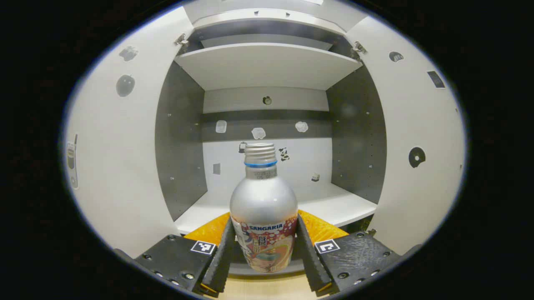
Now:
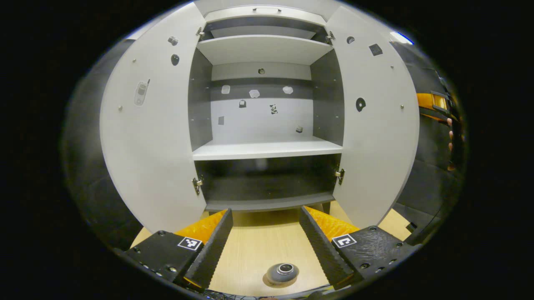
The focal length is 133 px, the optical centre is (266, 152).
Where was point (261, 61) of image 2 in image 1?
[266, 86]
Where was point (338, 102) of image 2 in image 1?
[374, 146]
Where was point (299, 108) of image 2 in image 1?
[315, 150]
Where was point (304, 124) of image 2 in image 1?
[321, 171]
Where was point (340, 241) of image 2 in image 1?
on the gripper
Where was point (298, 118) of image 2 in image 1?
[314, 164]
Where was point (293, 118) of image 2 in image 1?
[307, 165]
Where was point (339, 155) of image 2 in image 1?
[370, 216]
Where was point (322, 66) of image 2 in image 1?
[344, 91]
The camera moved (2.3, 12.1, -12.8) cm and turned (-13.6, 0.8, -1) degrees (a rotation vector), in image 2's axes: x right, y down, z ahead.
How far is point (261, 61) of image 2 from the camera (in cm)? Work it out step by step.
In image 1: (266, 86)
Lens distortion: too large to triangulate
Depth by eye ≈ 49.5 cm
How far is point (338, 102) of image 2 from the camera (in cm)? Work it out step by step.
In image 1: (374, 146)
Lens distortion: too large to triangulate
Depth by eye ≈ 37.3 cm
